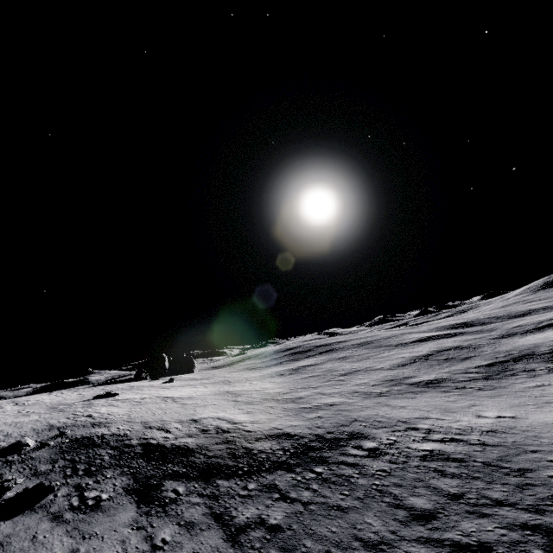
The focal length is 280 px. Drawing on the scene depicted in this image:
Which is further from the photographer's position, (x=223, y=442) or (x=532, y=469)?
(x=223, y=442)

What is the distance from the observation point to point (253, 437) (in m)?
23.2

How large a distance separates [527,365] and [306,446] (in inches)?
1043

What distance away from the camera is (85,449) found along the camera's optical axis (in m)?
22.5

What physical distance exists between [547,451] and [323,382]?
2945 cm

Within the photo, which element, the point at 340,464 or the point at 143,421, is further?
the point at 143,421

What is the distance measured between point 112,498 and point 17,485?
23.6ft

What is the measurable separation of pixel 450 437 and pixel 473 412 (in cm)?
480

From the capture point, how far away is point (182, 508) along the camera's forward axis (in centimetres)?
1517

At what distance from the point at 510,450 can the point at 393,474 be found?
20.9ft

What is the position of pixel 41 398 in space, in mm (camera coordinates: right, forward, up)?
(-38374, 45062, -19926)

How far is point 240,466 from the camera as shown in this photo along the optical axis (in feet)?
61.8

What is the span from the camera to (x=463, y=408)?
71.7 feet

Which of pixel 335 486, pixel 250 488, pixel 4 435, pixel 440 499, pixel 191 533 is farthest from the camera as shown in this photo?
pixel 4 435

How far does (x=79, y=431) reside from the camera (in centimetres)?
2583

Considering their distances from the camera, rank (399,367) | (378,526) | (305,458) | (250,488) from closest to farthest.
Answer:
(378,526)
(250,488)
(305,458)
(399,367)

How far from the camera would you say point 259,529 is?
12820 millimetres

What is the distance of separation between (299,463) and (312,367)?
4536cm

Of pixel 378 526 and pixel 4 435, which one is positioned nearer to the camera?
pixel 378 526

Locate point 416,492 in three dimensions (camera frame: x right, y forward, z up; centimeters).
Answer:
(665, 1318, -1032)

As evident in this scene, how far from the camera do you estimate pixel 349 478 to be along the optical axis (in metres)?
15.4

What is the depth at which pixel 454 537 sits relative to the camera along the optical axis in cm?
1036

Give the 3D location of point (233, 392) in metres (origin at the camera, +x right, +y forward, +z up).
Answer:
(-6.74, 43.56, -18.31)
